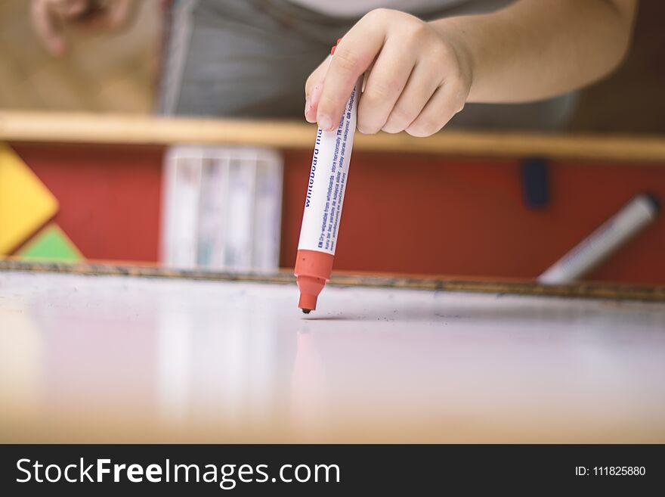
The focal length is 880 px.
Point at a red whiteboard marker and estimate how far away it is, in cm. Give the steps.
Location: (323, 203)
Edge pixels: (303, 310), (337, 40)
Apparent size = √((337 - 303)² + (310 - 40)²) = 272 px
True size ≈ 12.0 cm
Distance from the camera = focal length × true size / apparent size = 880 × 12.0 / 272 = 38.8 cm
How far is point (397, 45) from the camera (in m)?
0.38
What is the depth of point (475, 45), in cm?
42.4
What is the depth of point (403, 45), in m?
0.38
